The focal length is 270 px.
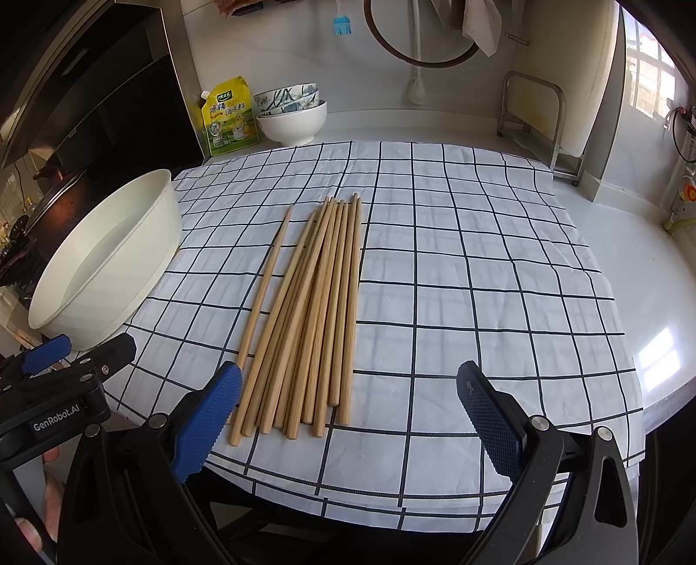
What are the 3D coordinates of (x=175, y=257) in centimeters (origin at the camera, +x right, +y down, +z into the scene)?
(-21.0, -4.7, 27.3)

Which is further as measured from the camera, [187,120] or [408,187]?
[187,120]

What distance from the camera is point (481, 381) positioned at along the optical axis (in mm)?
87

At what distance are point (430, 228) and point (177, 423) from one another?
0.837 ft

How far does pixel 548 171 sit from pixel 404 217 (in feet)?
0.85

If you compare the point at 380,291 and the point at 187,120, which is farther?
the point at 187,120

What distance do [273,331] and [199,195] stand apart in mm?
323

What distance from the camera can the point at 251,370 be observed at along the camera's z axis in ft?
0.57

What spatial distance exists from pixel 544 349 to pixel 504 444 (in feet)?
0.46

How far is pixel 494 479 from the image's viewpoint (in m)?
0.11

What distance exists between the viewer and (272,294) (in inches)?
8.56

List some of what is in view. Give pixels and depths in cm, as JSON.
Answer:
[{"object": "checked cloth", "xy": [478, 270], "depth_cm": 21.4}, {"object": "seasoning pouch", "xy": [229, 117], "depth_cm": 45.1}]

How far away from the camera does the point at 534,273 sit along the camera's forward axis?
0.20m

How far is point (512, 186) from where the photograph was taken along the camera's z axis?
300mm

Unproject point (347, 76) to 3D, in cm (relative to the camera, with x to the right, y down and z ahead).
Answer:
(-0.4, -44.5, 40.6)

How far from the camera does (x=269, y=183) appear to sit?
0.35m

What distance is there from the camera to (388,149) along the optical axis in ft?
1.15
